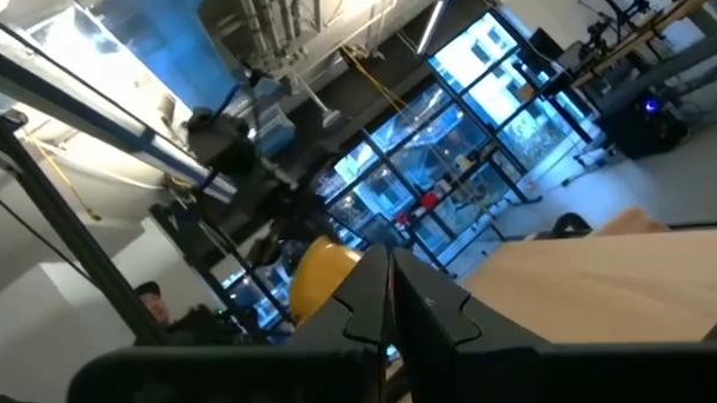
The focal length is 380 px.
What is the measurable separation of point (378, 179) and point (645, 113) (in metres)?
2.795

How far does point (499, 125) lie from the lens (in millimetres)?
4681

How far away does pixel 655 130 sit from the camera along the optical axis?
3.025 metres

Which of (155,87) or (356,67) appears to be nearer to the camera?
(155,87)

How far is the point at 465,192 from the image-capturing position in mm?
4730

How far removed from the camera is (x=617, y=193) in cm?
307.1

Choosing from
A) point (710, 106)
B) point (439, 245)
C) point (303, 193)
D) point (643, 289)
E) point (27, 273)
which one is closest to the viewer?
point (643, 289)

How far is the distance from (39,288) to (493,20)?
570.1 centimetres

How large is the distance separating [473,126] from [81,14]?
13.363 ft

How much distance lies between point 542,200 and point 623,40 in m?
1.731

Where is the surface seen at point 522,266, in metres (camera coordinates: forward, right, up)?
(0.417, 0.178, -0.071)

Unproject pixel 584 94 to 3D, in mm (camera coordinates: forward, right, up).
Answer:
(3694, 2203, 1039)

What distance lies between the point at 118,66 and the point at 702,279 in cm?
301.5

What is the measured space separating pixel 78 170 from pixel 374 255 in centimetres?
392.2

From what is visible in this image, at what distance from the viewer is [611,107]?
3.285m

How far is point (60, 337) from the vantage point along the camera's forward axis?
339.3 centimetres

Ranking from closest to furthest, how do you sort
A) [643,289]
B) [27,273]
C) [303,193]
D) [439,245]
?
1. [643,289]
2. [303,193]
3. [27,273]
4. [439,245]

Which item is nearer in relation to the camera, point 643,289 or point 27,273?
point 643,289

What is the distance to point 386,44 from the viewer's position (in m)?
5.038

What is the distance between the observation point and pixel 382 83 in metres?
4.977

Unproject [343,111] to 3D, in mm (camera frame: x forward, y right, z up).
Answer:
(4990, -198, 1170)

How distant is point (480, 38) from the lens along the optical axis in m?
4.817

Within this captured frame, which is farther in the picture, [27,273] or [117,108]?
[27,273]
